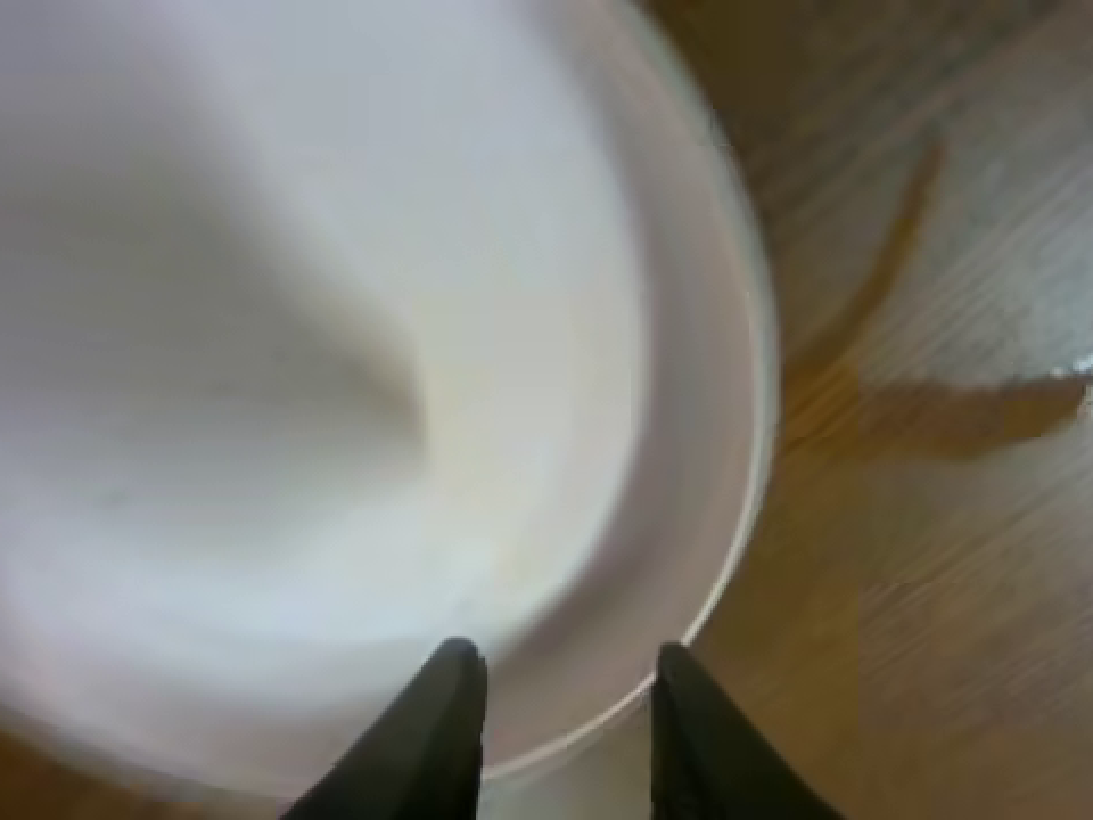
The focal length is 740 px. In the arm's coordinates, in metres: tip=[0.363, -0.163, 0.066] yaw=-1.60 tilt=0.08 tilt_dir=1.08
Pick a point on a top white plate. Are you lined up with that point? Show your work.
Top white plate: pixel (226, 342)
Spot straight below the gripper: (584, 448)
Offset right in the picture ≈ -0.076 m
Offset up in the picture ≈ 0.021 m
Picture right, in the arm's axes = (cos(yaw), sin(yaw)) = (cos(-1.60), sin(-1.60)) = (-0.029, -1.000)
Picture up, in the arm's axes = (-sin(yaw), cos(yaw)) = (1.000, -0.029)
Move = offset right × picture right + offset up × picture up = -0.076 × (-0.029, -1.000) + 0.021 × (1.000, -0.029) = (0.023, 0.075) m
Target = tip + move = (0.363, -0.163) + (0.023, 0.075) = (0.386, -0.088) m
Length of the move = √(0.023² + 0.075²) = 0.078 m
Lined up (within 0.02 m)? 0.078 ≥ 0.02, so no
